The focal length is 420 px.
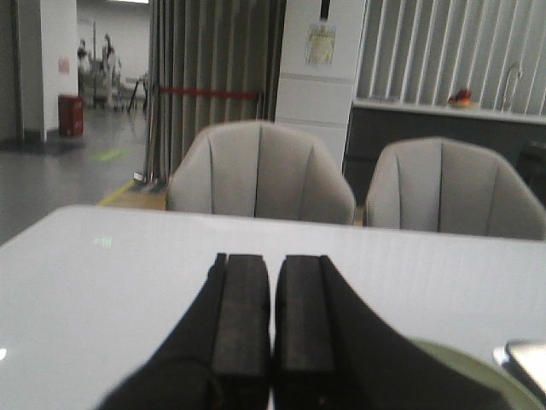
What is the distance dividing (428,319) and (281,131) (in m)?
0.752

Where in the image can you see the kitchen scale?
[525, 359]

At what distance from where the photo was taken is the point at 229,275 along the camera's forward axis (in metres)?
0.099

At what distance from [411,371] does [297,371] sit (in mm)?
20

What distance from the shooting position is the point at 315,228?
89.4cm

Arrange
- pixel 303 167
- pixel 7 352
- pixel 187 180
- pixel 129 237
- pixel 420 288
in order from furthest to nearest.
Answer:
1. pixel 303 167
2. pixel 187 180
3. pixel 129 237
4. pixel 420 288
5. pixel 7 352

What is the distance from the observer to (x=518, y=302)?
634 mm

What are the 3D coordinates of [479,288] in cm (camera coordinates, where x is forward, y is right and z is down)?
(67.4, 32.9, 16.3)

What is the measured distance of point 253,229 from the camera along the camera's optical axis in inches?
33.77

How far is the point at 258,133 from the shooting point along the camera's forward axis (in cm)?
121.7

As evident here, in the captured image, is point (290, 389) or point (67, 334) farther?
point (67, 334)

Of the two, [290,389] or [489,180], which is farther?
[489,180]

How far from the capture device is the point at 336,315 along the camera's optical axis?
8.2 cm

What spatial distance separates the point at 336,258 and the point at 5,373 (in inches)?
19.88

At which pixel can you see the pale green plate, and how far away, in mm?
[478,369], 424 mm

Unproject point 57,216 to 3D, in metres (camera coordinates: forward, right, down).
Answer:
(0.815, -0.418, 0.059)

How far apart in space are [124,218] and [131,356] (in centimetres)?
44.0

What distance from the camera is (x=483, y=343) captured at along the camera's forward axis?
1.697 feet

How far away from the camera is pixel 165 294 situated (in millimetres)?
574
